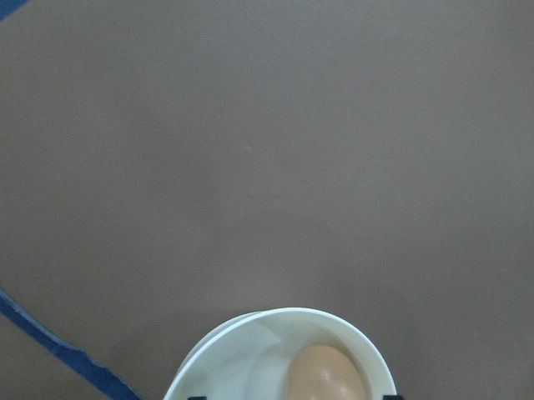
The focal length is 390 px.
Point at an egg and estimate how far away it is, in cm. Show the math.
Position in the image: (321, 374)
Opposite edges: (288, 371), (357, 371)
Size in pixels = 357 − 288 = 69 px
Actual size ≈ 3.8 cm
Depth = focal length × actual size ÷ size in pixels = 390 × 3.8 ÷ 69 = 21.5 cm
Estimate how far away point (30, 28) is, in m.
0.196
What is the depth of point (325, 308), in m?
0.239
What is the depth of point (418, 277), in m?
0.260
